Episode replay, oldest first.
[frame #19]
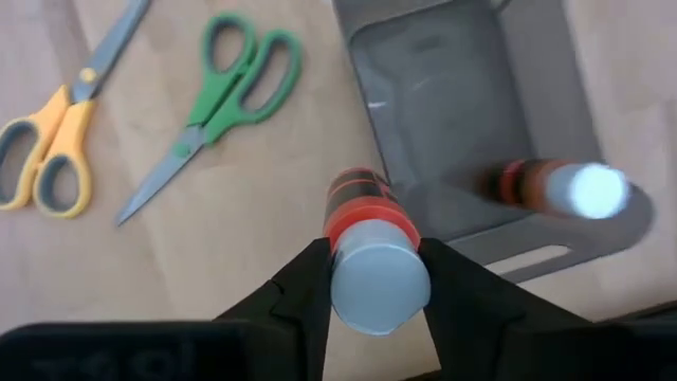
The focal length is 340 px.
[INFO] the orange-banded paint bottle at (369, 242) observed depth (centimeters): 8.7
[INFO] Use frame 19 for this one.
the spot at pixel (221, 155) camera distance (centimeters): 25.5
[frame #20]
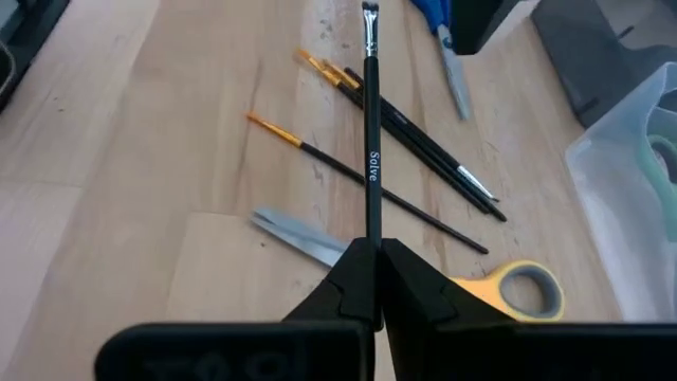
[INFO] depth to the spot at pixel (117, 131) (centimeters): 17.1
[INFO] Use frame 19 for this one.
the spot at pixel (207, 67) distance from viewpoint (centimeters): 24.5
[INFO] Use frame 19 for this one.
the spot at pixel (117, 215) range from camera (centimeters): 25.4
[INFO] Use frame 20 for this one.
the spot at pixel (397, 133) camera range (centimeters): 22.5
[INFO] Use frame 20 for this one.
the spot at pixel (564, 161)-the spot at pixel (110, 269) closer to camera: spot at pixel (110, 269)
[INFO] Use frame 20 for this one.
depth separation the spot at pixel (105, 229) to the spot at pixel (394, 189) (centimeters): 5.8
